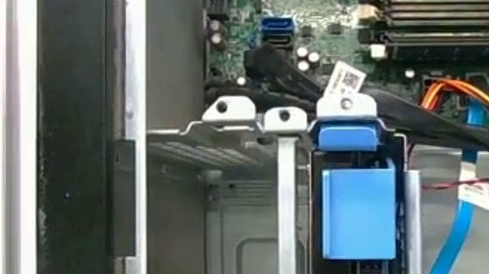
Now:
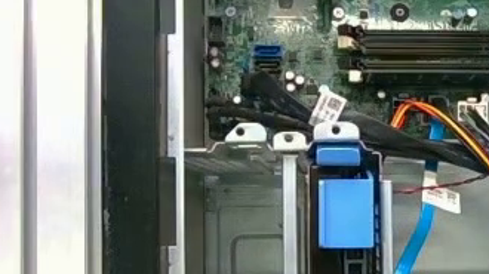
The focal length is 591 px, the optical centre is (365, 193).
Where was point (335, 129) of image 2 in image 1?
[345, 104]
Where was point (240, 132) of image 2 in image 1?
[222, 108]
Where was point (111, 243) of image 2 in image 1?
[49, 253]
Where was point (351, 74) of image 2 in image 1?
[374, 49]
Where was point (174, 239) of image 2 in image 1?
[132, 247]
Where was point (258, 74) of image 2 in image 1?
[263, 49]
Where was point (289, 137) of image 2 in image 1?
[286, 113]
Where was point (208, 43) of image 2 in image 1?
[207, 16]
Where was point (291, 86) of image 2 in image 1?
[304, 65]
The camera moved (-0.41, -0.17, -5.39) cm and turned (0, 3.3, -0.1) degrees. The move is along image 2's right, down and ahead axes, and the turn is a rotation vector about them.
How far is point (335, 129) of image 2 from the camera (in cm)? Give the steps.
Same point in image 1: (345, 104)
Lens distortion: small
Corrected for the turn = (345, 104) rotated by (0, -3.3, 0.1) degrees = (311, 104)
Shift in y = 104 - 129 = -25 px
Pixels from centre = 104 - 193 = -89 px
Depth = (focal length * move down - pixels from centre * move ahead) / shift = (591 * (-0.17) - (-89) * (-5.39)) / (-25) = (-100.47 - 479.71) / (-25) = -580.18 / (-25) = 23.2 cm
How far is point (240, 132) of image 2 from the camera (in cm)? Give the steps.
Same point in image 1: (222, 108)
Lens distortion: small
Corrected for the turn = (222, 108) rotated by (0, -3.3, 0.1) degrees = (186, 106)
Shift in x = 186 - 240 = -54 px
Pixels from centre = 186 - 365 = -179 px
Depth = (focal length * move right - pixels from centre * move ahead) / shift = (591 * (-0.41) - (-179) * (-5.39)) / (-54) = (-242.31 - 964.81) / (-54) = -1207.12 / (-54) = 22.4 cm
